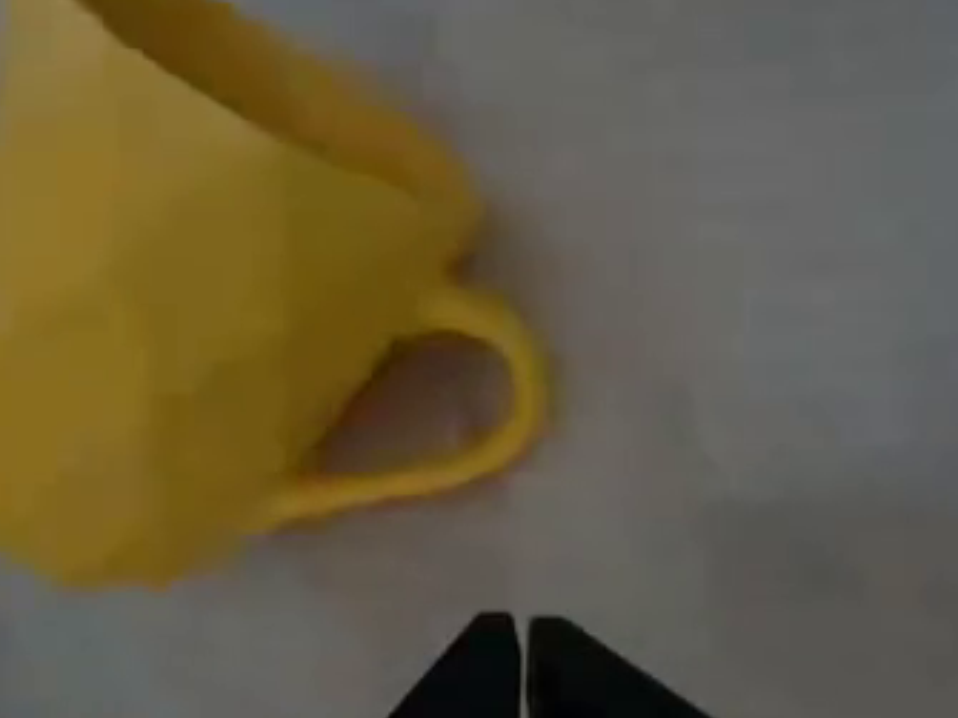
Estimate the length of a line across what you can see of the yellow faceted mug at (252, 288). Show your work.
True span: about 10.2 cm
Edge pixels: (197, 567), (300, 54)
Span in pixels = sqrt((300 - 197)^2 + (567 - 54)^2) = 523 px
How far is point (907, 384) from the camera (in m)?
0.163
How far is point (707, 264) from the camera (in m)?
0.180
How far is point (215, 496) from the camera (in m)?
0.185
